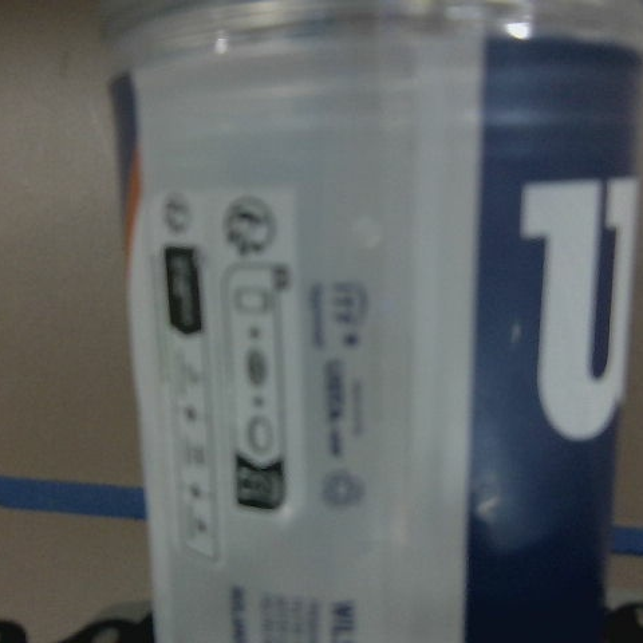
In this image, the depth of the can is roughly 7 cm.
